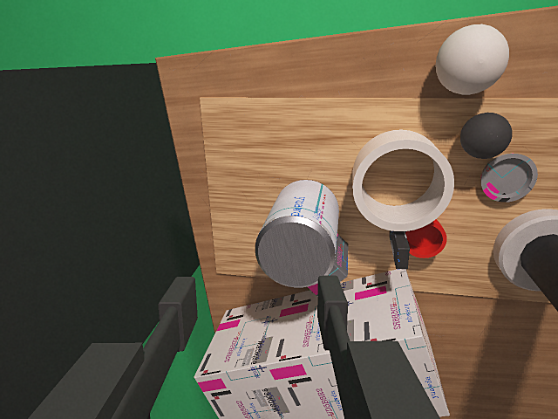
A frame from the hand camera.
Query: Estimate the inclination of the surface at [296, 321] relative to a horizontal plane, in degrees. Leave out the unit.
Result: 90
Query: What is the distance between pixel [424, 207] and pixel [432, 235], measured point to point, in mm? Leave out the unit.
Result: 52
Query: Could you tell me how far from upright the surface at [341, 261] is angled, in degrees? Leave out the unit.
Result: 0
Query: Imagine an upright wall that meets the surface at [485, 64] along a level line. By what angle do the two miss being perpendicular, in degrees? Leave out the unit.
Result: 9
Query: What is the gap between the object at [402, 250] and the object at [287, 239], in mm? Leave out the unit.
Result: 58
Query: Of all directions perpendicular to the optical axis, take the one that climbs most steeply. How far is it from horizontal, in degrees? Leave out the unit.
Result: 25
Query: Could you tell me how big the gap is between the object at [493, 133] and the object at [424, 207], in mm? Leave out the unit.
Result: 19
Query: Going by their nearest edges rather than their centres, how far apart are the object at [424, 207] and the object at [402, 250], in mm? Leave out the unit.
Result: 6
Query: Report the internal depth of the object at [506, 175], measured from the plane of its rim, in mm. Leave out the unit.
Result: 6
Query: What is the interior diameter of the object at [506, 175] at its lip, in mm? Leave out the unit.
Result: 42
